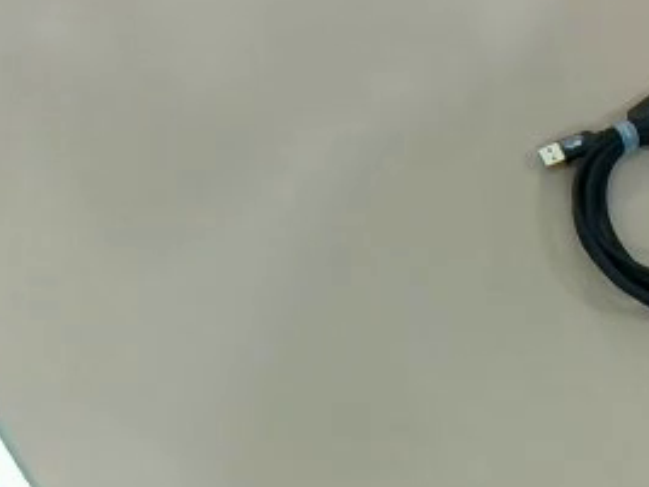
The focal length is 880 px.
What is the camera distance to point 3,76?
0.55m

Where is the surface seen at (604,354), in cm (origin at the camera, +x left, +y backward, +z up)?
(-15.9, -48.4, -6.2)

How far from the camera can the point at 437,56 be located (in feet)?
1.77

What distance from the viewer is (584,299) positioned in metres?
0.49

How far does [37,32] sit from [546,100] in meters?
0.33

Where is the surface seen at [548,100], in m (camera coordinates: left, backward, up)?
(-0.136, -0.529, 0.090)

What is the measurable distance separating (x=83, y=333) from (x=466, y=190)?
238 millimetres

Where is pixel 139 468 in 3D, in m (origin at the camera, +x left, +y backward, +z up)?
(0.106, -0.477, -0.124)

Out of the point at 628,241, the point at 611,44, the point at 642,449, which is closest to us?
the point at 642,449

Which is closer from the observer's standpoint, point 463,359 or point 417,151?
point 463,359

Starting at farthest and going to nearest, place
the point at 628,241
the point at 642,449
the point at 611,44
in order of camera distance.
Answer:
the point at 611,44 → the point at 628,241 → the point at 642,449

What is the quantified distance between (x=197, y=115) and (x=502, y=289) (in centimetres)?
21.2

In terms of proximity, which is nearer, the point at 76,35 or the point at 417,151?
the point at 417,151

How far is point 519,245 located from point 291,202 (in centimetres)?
13.5

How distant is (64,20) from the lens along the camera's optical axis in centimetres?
56.0

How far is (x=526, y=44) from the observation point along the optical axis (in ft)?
1.77

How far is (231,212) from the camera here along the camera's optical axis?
1.695 ft

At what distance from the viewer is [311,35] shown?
0.55 metres

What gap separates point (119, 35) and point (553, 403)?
1.159 feet

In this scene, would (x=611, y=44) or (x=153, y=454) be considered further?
(x=611, y=44)

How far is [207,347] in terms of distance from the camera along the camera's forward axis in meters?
0.49

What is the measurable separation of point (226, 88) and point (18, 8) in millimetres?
164

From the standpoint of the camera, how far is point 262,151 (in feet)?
1.73
